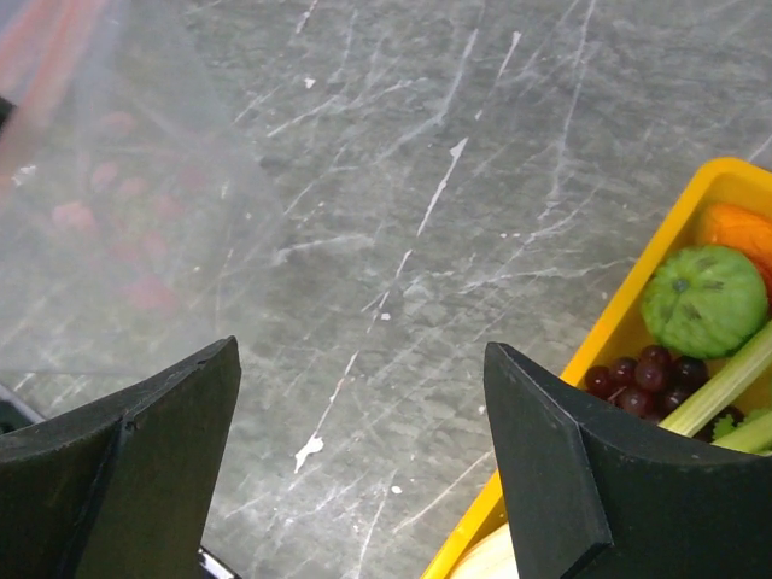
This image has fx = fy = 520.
- Can you tell whether the round green fruit is broader than 0.03 meters?
= Yes.
